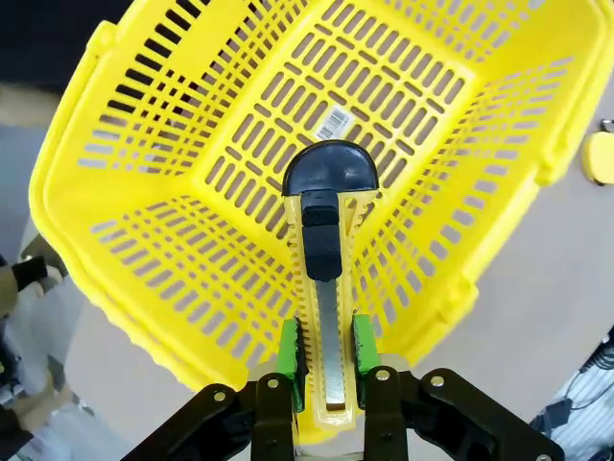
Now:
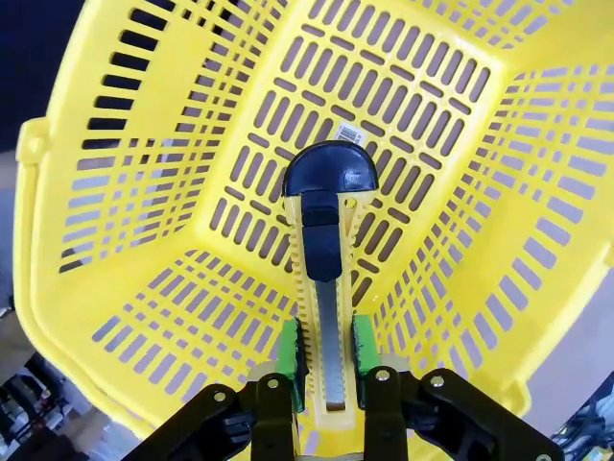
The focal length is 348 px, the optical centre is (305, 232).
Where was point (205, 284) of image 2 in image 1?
[194, 221]
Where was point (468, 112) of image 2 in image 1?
[442, 112]
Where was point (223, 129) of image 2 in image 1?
[235, 94]
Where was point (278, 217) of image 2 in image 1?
[268, 179]
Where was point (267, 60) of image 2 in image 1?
[281, 46]
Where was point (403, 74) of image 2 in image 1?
[391, 74]
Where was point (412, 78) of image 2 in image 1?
[397, 78]
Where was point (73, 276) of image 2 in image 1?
[87, 174]
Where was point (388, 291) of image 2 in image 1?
[357, 254]
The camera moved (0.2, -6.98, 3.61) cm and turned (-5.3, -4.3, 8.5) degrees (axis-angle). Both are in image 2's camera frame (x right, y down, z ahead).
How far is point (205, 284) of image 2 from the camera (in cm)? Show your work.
In image 1: (194, 221)
Lens distortion: small
Corrected for the turn = (194, 221) rotated by (5.3, 4.3, -8.5) degrees = (219, 204)
Disparity in y = 204 - 284 = -80 px
Pixels from centre = 204 - 232 = -28 px
Depth = (focal length · move down - pixels from centre · move ahead) / disparity = (348 · (-6.98) - (-28) · 3.61) / (-80) = (-2429.04 - (-101.08)) / (-80) = -2327.96 / (-80) = 29.1 cm
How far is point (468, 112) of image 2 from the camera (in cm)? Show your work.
In image 1: (442, 112)
Lens distortion: too large to triangulate
Depth by eye ≈ 25.7 cm
